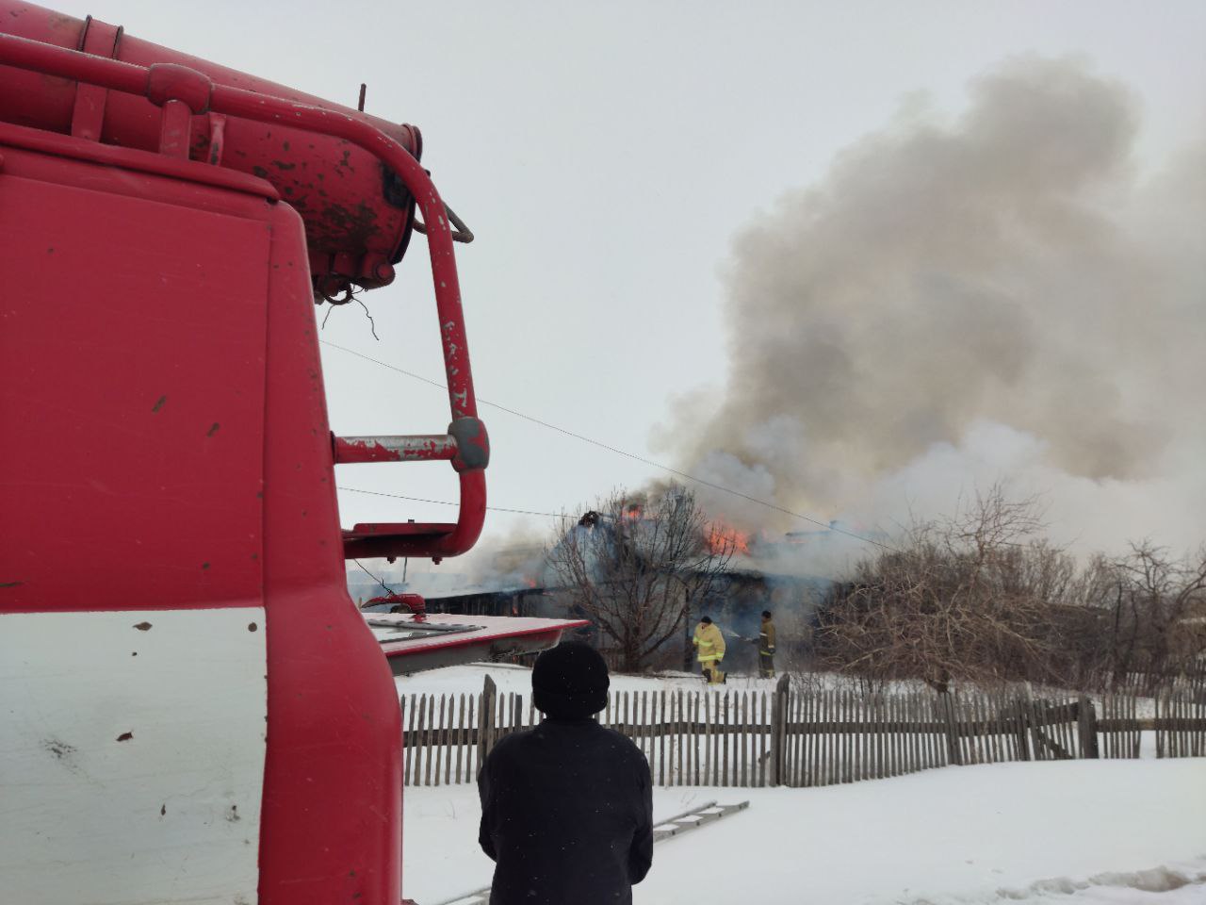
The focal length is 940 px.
| the black knit hat at (569,682) physical width | 0.22 m |
| depth to the black knit hat at (569,682) | 2.70 m |
